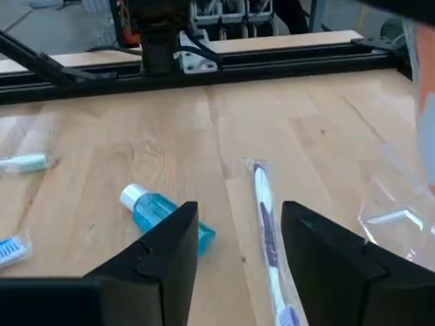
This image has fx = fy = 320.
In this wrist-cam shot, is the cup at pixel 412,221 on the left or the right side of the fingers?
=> right
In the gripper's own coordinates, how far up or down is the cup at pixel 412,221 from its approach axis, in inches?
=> 3.4 inches down
